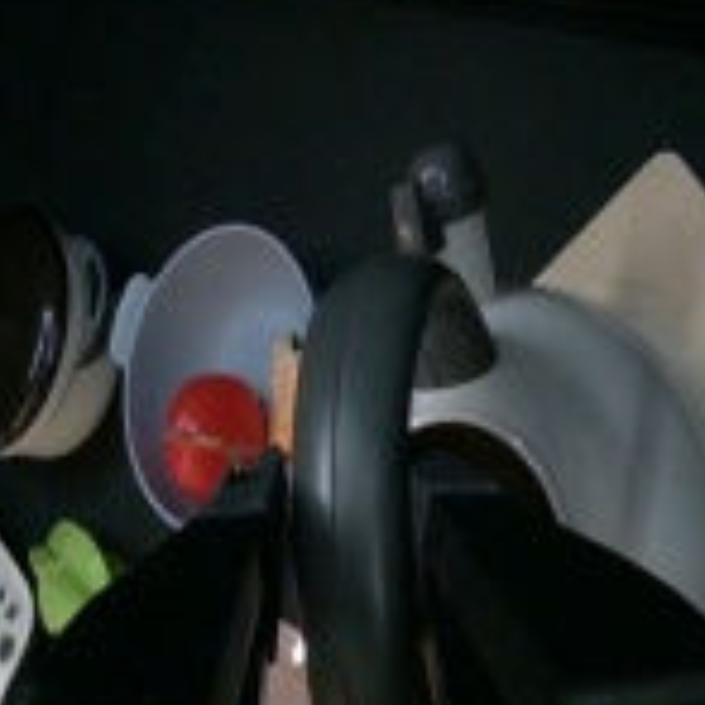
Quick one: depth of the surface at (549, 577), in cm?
9.1 cm
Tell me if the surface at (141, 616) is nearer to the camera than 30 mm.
no
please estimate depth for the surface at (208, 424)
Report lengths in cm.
39.0 cm
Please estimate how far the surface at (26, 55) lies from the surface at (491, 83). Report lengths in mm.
406 mm
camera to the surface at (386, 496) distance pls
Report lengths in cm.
11.9 cm
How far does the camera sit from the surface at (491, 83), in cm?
40.3 cm
